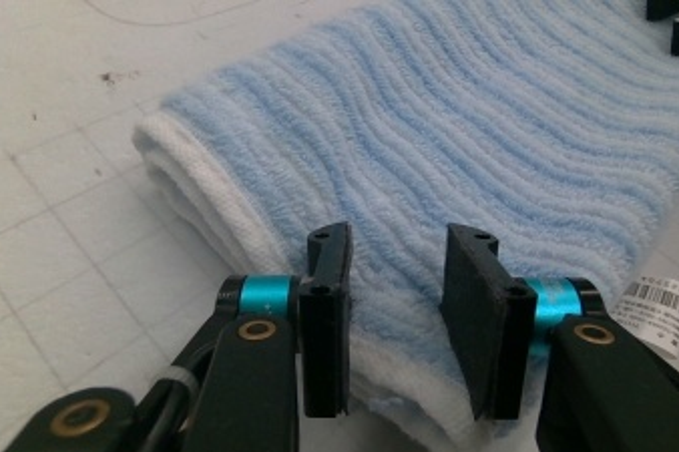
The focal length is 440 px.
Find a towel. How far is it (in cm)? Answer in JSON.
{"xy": [511, 117], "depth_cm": 16.1}
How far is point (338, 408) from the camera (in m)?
0.076
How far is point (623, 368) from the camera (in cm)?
6.0
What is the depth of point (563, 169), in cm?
14.6
